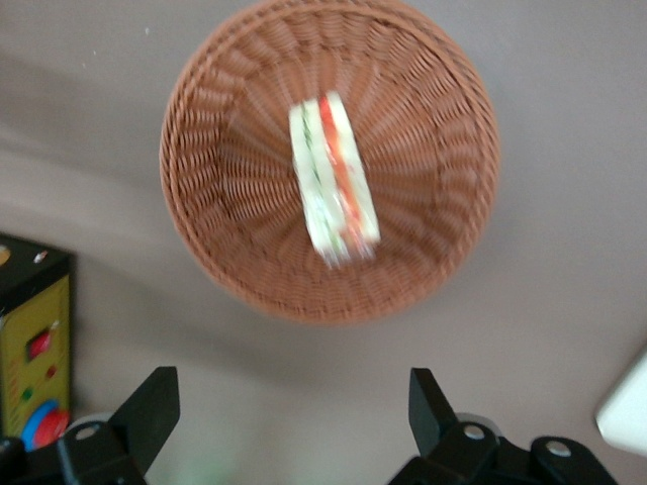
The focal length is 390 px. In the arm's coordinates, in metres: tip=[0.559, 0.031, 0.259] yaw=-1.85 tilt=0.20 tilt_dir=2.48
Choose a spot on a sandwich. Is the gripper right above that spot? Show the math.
Sandwich: at (334, 176)
Going straight down, the gripper lands at: (322, 253)
Gap right in the picture ≈ 0.008 m
Gap up in the picture ≈ 0.052 m
Picture right, in the arm's axes = (cos(yaw), sin(yaw)) = (cos(-1.85), sin(-1.85)) = (-0.276, -0.961)
Picture up, in the arm's axes = (-sin(yaw), cos(yaw)) = (0.961, -0.276)
Move = gap right * picture right + gap up * picture up = 0.008 * (-0.276, -0.961) + 0.052 * (0.961, -0.276) = (0.048, -0.022) m
New position = tip + move = (0.559, 0.031) + (0.048, -0.022) = (0.607, 0.009) m
Length of the move = sqrt(0.048^2 + (-0.022)^2) = 0.053 m
Lined up (within 0.02 m)? 0.053 >= 0.02, so no
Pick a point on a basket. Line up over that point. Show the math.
Basket: at (223, 202)
Going straight down, the gripper lands at: (322, 253)
Gap right in the picture ≈ -0.112 m
Gap up in the picture ≈ 0.010 m
Picture right, in the arm's axes = (cos(yaw), sin(yaw)) = (cos(-1.85), sin(-1.85)) = (-0.276, -0.961)
Picture up, in the arm's axes = (-sin(yaw), cos(yaw)) = (0.961, -0.276)
Move = gap right * picture right + gap up * picture up = -0.112 * (-0.276, -0.961) + 0.010 * (0.961, -0.276) = (0.041, 0.105) m
New position = tip + move = (0.559, 0.031) + (0.041, 0.105) = (0.600, 0.136) m
Length of the move = sqrt(0.041^2 + 0.105^2) = 0.113 m
Lined up to begin with (within 0.02 m)? 0.113 >= 0.02, so no
